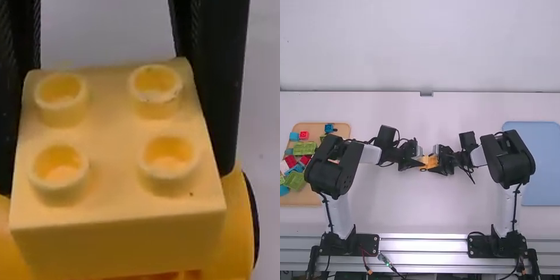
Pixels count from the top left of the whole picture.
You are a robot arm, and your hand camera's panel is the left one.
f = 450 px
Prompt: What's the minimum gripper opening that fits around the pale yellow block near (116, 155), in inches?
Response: About 1.3in

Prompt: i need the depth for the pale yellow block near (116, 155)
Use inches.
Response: About 2.9in

